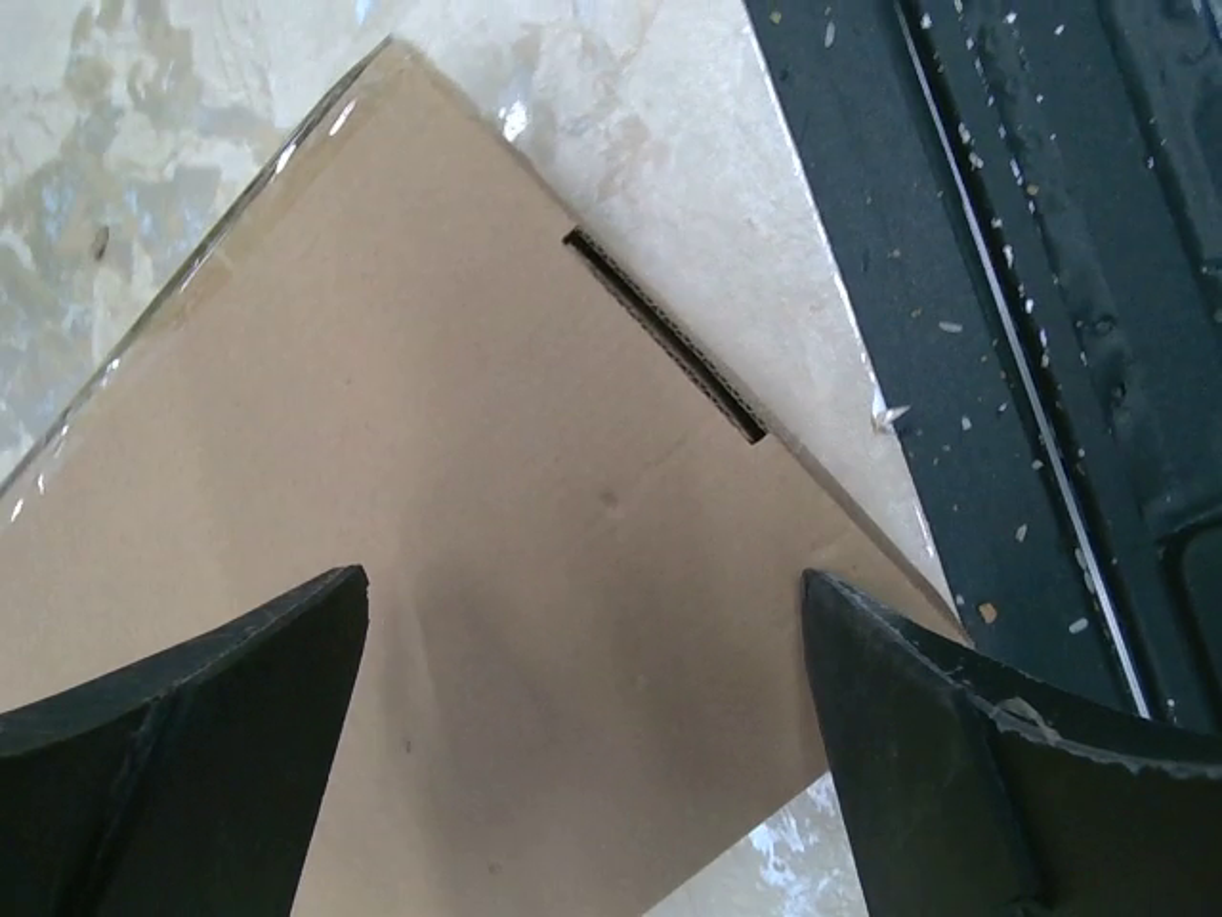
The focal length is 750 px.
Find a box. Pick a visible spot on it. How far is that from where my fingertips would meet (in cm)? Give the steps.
Where the fingertips would meet: pixel (582, 587), depth ≈ 14.8 cm
Box: pixel (401, 373), depth ≈ 16.4 cm
Ahead = object depth − fingertip depth = 16.4 − 14.8 = 1.6 cm
Right of the fingertips ≈ -4.1 cm
Down from the fingertips ≈ -4.4 cm
Total distance = √(ahead² + right² + down²) = √(1.6² + (-4.1)² + (-4.4)²) = 6.2 cm
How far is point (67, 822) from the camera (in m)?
0.067
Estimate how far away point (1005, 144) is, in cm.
19.5
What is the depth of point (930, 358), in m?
0.205
